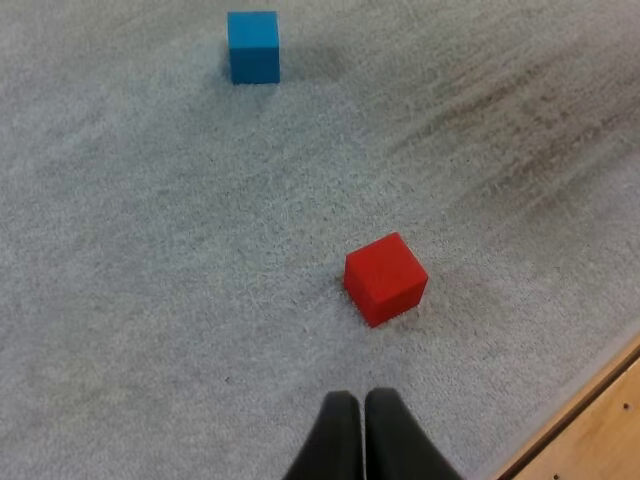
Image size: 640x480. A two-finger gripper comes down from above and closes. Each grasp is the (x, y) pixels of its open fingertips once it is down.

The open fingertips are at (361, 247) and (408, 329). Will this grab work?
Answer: Yes

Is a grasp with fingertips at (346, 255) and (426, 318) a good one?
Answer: Yes

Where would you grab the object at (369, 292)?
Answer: [[359, 243], [407, 336]]

